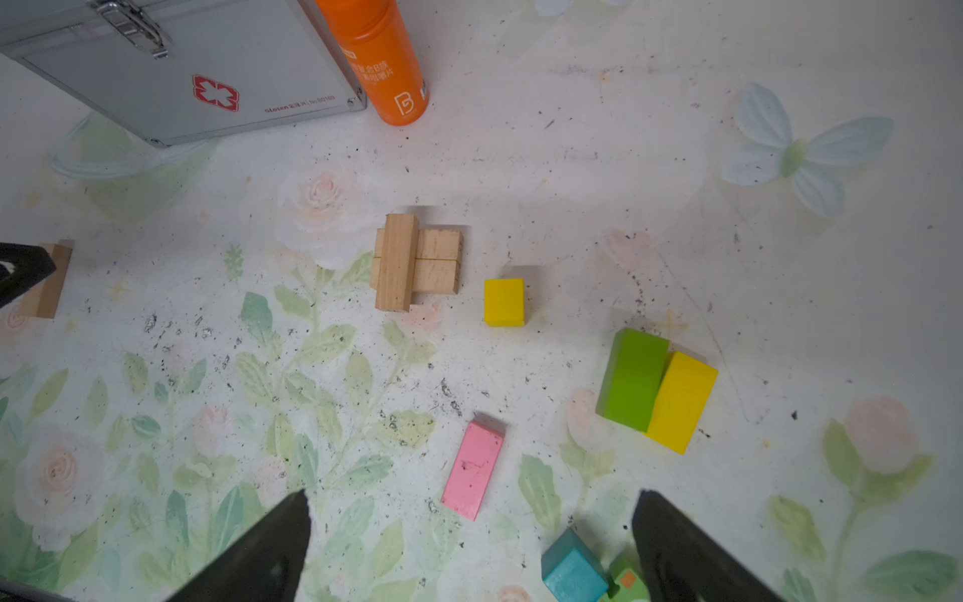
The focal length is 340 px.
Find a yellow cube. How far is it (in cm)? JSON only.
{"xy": [503, 291], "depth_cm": 25.1}
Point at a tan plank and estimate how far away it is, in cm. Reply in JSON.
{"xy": [399, 245], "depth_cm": 27.3}
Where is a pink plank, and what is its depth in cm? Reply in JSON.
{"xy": [479, 450], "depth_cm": 25.2}
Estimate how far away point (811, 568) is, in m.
0.219
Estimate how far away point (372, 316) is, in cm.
29.9
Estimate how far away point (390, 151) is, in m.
0.322
